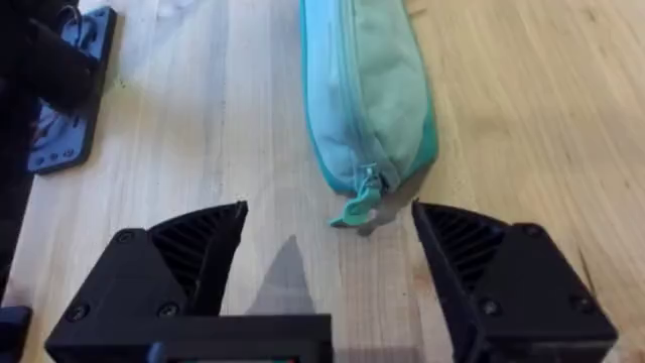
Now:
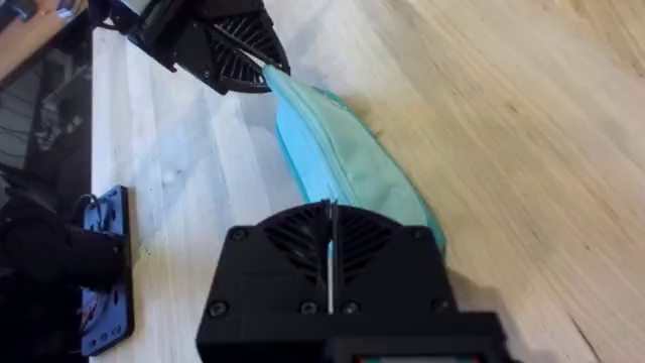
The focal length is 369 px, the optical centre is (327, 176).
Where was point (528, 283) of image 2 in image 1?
[542, 207]
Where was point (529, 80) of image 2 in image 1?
out of view
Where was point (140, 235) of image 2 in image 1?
[119, 65]
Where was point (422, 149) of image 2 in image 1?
[467, 39]
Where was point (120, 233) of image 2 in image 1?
[97, 57]
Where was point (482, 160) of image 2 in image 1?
[534, 66]
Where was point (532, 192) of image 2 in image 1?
[582, 112]
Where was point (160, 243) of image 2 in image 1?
[138, 78]
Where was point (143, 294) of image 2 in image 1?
[106, 126]
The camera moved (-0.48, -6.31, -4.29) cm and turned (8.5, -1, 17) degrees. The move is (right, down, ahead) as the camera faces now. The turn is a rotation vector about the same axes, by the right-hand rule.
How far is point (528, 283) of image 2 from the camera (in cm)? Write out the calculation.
Same point in image 1: (542, 207)
Lens distortion: small
Without the rotation = (542, 207) rotated by (-8.5, 1, -17) degrees = (561, 196)
Parallax in y = 196 - 283 = -87 px
Pixels from centre = 196 - 176 = 20 px
Depth = (focal length × move down - pixels from centre × move ahead) / parallax = (369 × (-6.31) - 20 × (-4.29)) / (-87) = (-2328.39 - (-85.8)) / (-87) = -2242.59 / (-87) = 25.8 cm
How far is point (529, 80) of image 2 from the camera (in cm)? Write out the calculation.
Same point in image 1: out of view, so can't triangulate
Depth by eye ≈ 30.8 cm
